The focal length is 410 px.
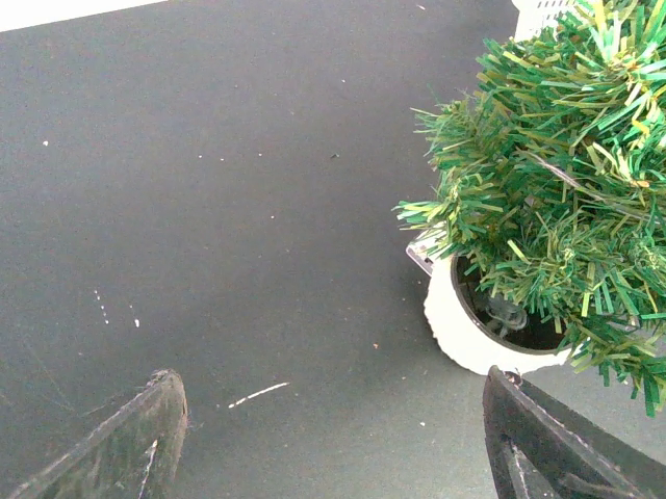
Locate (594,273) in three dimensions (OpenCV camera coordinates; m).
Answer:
(0.103, 0.009, 0.160)

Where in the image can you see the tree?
(562, 208)

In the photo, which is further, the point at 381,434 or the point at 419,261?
the point at 419,261

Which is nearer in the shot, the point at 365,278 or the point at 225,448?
the point at 225,448

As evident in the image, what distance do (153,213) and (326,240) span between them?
147 millimetres

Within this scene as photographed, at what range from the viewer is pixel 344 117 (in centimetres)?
43.7

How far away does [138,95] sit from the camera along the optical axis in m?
0.414

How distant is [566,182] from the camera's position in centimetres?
16.2

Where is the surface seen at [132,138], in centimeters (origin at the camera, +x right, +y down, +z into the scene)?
(-19.0, -10.7, 38.2)

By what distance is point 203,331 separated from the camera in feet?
0.971

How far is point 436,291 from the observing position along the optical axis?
286 mm

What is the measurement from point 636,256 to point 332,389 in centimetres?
20.3

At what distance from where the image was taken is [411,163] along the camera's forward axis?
41.4cm

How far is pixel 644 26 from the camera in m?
0.116

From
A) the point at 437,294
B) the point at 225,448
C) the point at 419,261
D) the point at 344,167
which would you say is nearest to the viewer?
the point at 225,448

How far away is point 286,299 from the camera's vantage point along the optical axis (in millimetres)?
318

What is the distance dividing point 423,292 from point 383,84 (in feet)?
0.881

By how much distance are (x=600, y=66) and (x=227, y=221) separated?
0.951ft
